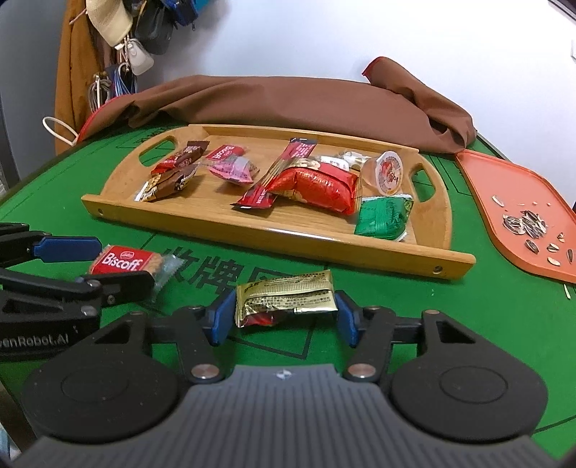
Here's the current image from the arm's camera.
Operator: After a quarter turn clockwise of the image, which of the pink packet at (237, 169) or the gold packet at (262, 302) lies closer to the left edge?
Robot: the gold packet
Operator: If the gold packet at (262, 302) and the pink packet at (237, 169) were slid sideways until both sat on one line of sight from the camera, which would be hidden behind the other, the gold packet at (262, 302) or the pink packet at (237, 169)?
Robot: the pink packet
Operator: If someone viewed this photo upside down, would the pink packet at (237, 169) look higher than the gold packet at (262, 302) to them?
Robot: no
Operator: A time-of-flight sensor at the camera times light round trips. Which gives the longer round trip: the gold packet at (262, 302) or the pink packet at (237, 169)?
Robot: the pink packet
